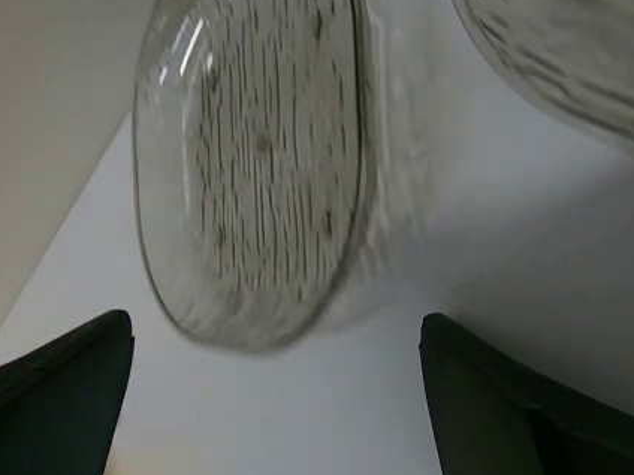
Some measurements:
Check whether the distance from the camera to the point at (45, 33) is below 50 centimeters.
Yes
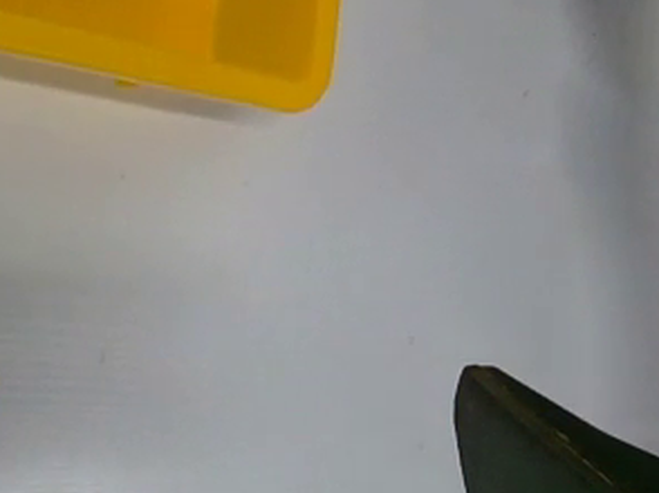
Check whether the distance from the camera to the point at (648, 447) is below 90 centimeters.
Yes
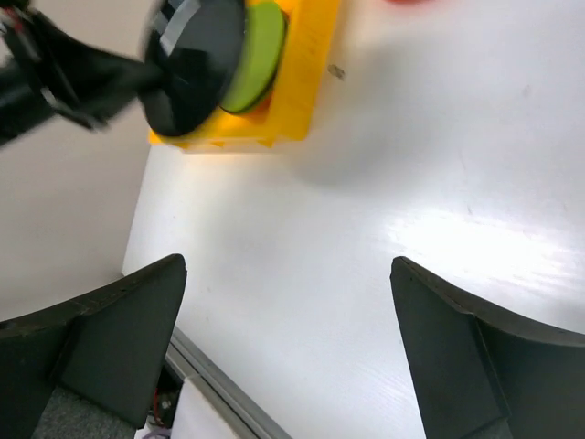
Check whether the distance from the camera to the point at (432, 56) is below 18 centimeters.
No
